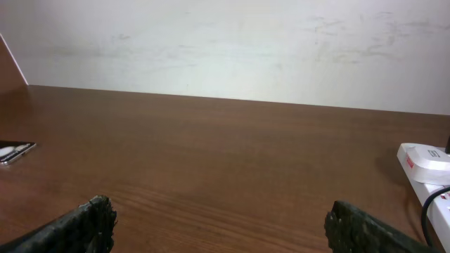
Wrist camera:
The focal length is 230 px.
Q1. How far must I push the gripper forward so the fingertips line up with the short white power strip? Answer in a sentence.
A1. The forward offset of the short white power strip from the gripper's fingertips along the gripper's pointing direction is 0.163 m.

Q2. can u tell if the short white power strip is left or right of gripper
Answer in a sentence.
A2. For alignment with the short white power strip, the direction of travel is right.

